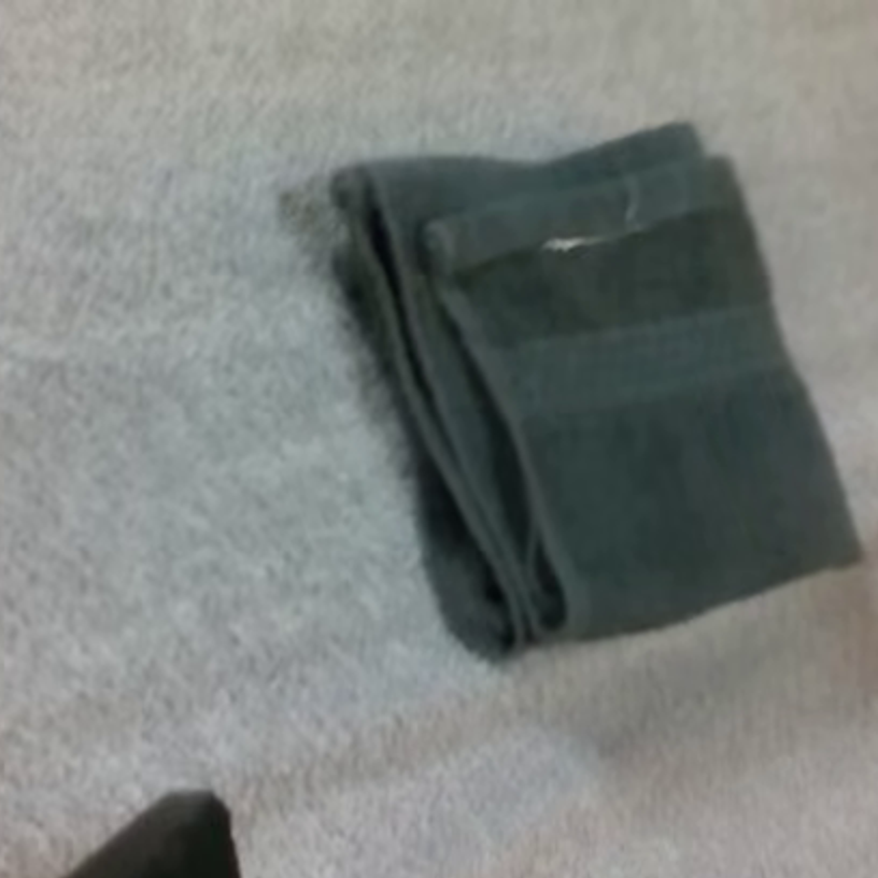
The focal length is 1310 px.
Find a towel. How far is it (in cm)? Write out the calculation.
Position in the image: (567, 313)
Edge pixels: (527, 165), (664, 625)
Size in the image = sqrt((664 - 527)^2 + (625 - 165)^2) = 480 px
Real size ≈ 14.4 cm
Distance = focal length * real size / size in the image = 1310 * 14.4 / 480 = 39.3 cm
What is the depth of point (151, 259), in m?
0.320
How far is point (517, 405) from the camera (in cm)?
36.9
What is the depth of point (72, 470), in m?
0.294
